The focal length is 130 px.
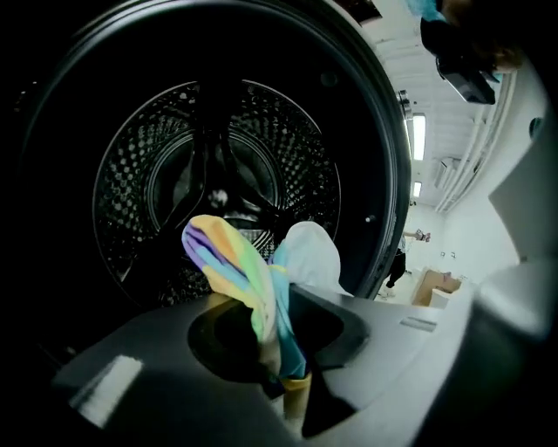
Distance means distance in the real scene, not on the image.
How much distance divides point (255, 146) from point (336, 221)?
41.7cm

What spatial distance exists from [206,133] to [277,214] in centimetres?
41.5

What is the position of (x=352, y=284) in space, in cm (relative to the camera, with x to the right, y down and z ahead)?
(12.0, 9.8, 18.0)

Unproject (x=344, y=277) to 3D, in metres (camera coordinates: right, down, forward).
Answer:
(0.116, 0.093, 0.198)

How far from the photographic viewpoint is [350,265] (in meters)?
0.20

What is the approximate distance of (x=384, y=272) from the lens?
8.04 inches

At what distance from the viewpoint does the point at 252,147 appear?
18.13 inches

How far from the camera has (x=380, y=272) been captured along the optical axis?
200 mm

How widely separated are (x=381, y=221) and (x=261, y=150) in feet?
1.56

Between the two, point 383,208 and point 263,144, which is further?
point 263,144

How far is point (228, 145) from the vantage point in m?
0.41

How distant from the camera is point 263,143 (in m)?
0.46

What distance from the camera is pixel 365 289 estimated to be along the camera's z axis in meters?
0.18

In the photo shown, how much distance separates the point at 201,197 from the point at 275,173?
0.30 m

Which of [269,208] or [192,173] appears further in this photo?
[269,208]

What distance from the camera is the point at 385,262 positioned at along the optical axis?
0.20 metres

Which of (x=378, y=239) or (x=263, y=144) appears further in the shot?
(x=263, y=144)

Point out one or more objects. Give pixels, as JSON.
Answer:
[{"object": "pastel rainbow-striped cloth", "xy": [231, 257]}]
